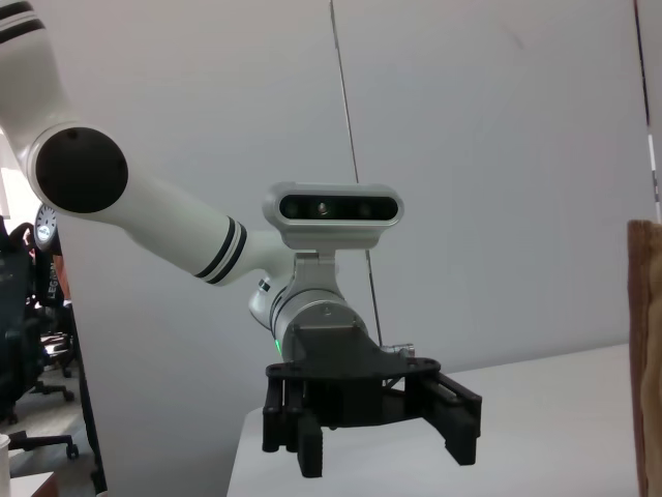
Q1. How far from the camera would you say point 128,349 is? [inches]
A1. 32.5 inches

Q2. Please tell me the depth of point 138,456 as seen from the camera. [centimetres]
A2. 83.7 centimetres

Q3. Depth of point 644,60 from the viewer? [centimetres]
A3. 85.8 centimetres

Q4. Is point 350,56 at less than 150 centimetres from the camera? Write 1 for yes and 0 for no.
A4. 1

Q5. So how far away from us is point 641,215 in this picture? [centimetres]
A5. 87.9 centimetres

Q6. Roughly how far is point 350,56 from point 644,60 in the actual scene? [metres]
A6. 0.402 metres

